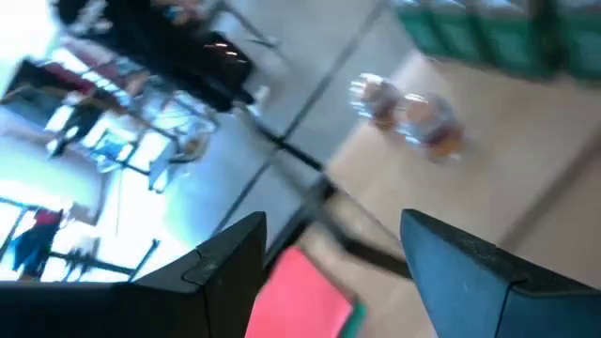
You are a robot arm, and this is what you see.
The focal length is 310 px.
To get my fingers lined up with the green-lidded jar @ [518, 23], which way and how far do I move sideways?
A: left 5.3in B: right 5.3in

B: right 5.3in

Give the lateral move that would center the gripper on the green-labelled jar @ [468, 52].
A: left 5.4in B: right 5.4in

B: right 5.4in

Distance of the green-labelled jar @ [468, 52] from the lens?
A: 10.6in B: 7.2in

A: 10.6in

